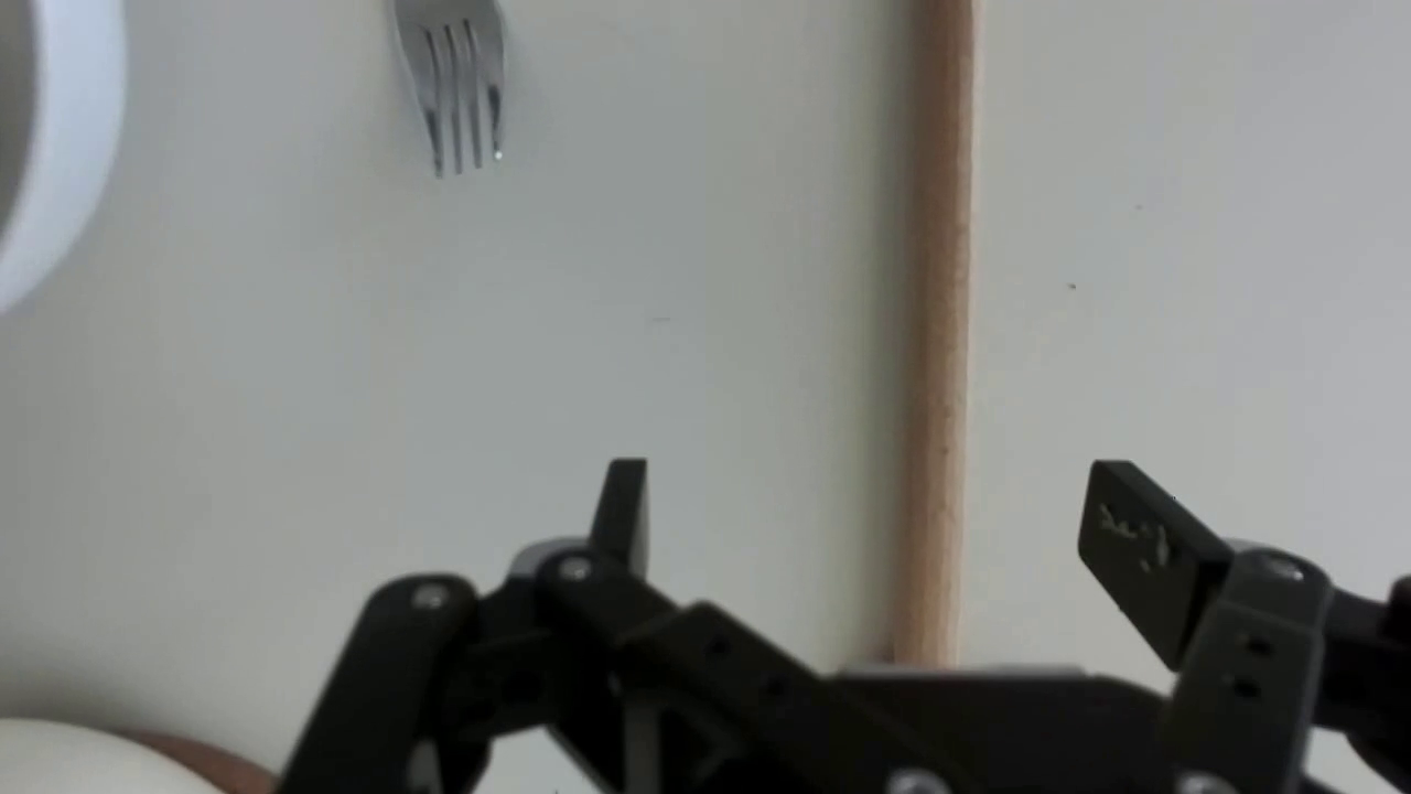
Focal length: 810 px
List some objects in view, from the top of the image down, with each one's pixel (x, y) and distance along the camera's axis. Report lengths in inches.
- silver fork: [453, 51], 7.9 in
- white round object: [63, 62], 6.3 in
- wooden rod: [926, 607], 9.0 in

